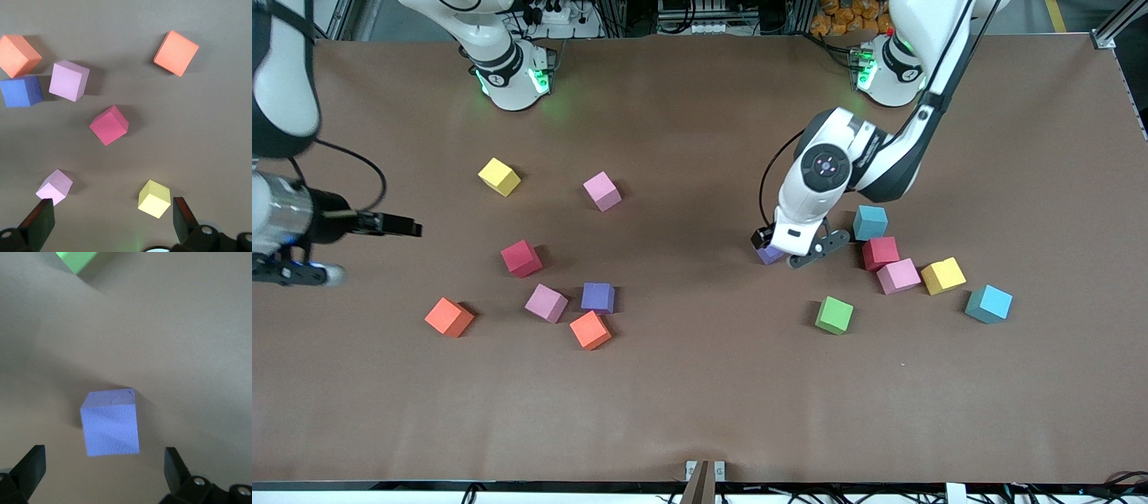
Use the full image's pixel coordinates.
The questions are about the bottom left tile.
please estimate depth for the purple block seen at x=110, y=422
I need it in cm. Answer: approx. 21.2 centimeters
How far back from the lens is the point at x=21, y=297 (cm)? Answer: approx. 24.3 centimeters
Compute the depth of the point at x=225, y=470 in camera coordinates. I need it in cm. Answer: approx. 30.2 centimeters
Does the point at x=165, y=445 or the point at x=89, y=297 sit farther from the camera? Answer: the point at x=165, y=445
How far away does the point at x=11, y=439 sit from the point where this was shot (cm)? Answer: approx. 28.8 centimeters
